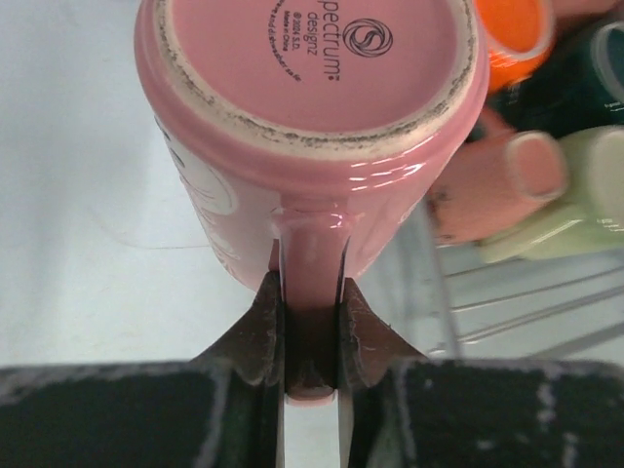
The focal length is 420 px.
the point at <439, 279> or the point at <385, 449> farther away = point at <439, 279>
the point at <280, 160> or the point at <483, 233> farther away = point at <483, 233>
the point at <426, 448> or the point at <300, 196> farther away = point at <300, 196>
